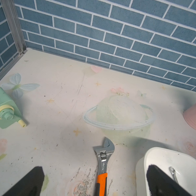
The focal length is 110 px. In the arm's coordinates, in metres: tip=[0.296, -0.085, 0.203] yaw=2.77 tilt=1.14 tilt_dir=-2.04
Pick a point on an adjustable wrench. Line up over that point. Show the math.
Adjustable wrench: at (102, 161)
Going straight down, the gripper lands at: (75, 184)
Error right in the picture: about 0.064 m
Error up in the picture: about 0.046 m
Picture right, in the arm's axes = (cos(yaw), sin(yaw)) = (cos(2.77), sin(2.77)) = (-0.932, 0.363)
Picture up, in the arm's axes = (-sin(yaw), cos(yaw)) = (-0.363, -0.932)
Move = error right * picture right + error up * picture up = 0.064 * (-0.932, 0.363) + 0.046 * (-0.363, -0.932) = (-0.076, -0.020) m
New position = tip + move = (0.296, -0.085) + (-0.076, -0.020) = (0.220, -0.105) m
Distance to move = sqrt((-0.076)^2 + (-0.020)^2) = 0.079 m
Lined up already (within 0.02 m)? 0.079 >= 0.02, so no
